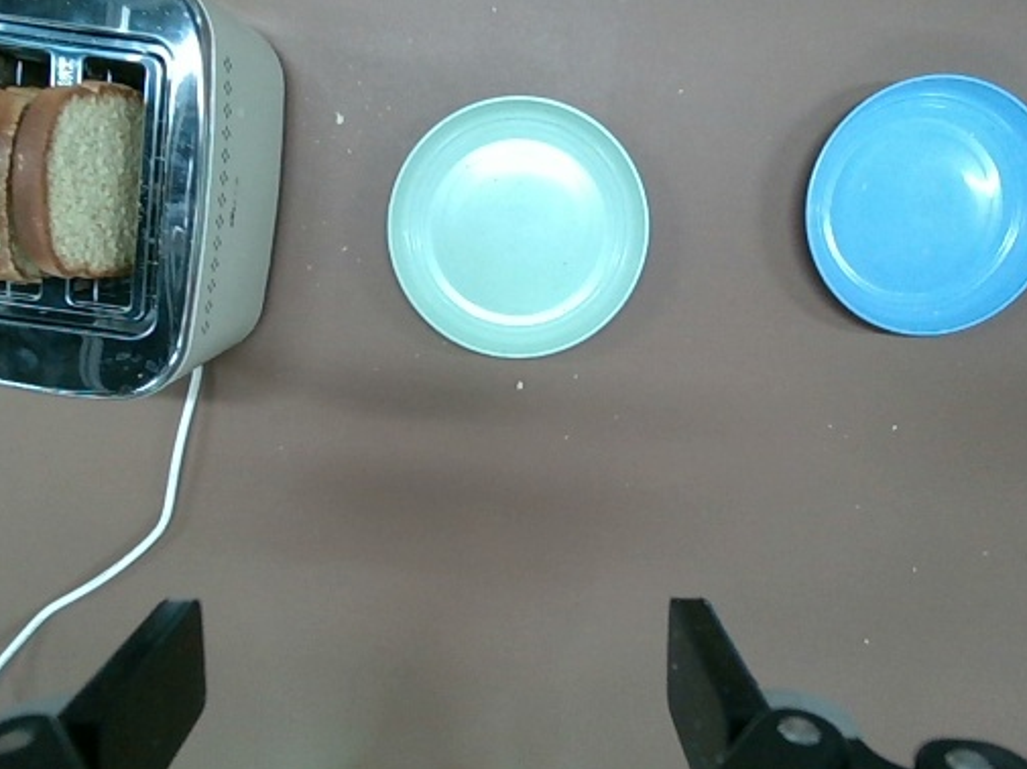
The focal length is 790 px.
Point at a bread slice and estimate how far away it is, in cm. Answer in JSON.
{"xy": [78, 157], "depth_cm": 41.0}
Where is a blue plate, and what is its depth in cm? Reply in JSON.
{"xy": [936, 192], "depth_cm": 61.1}
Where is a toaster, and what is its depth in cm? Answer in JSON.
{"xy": [68, 13], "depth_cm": 42.2}
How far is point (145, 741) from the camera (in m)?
0.125
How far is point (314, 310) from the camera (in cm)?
63.3
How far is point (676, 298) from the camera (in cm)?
63.2
